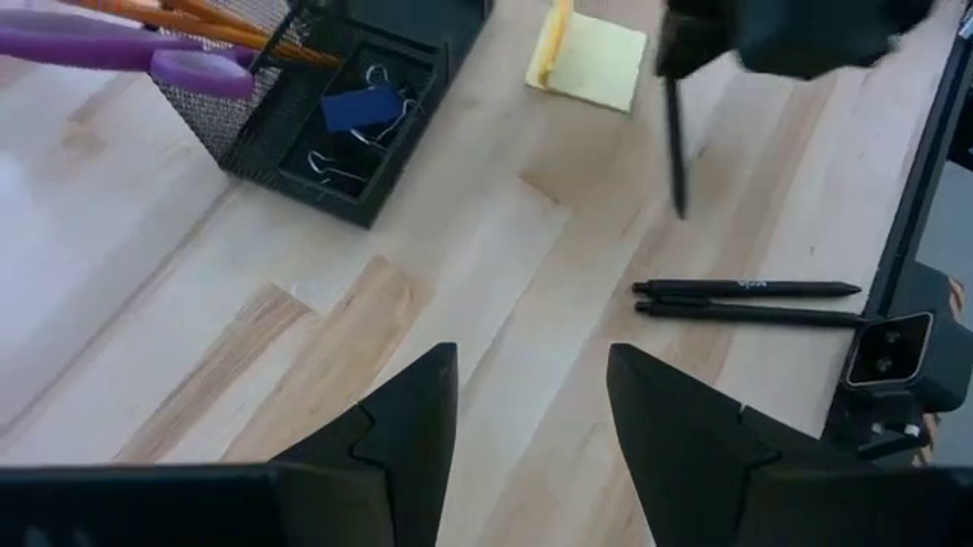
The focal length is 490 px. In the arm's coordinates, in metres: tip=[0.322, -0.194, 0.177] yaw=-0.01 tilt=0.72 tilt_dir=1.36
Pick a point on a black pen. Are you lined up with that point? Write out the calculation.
Black pen: pixel (678, 145)
Going straight down, the gripper lands at: (457, 422)
Gap right in the image ≈ 0.149 m
Gap up in the image ≈ 0.188 m
Image right, in the arm's axes = (cos(yaw), sin(yaw)) = (cos(-0.01), sin(-0.01)) = (1.000, -0.010)
Image up, in the arm's axes = (-sin(yaw), cos(yaw)) = (0.010, 1.000)
Move = gap right * image right + gap up * image up = 0.149 * (1.000, -0.010) + 0.188 * (0.010, 1.000) = (0.151, 0.187) m
Target = tip + move = (0.322, -0.194) + (0.151, 0.187) = (0.473, -0.007) m
Length of the move = sqrt(0.151^2 + 0.187^2) = 0.240 m
Lined up (within 0.02 m)? 0.240 >= 0.02, so no
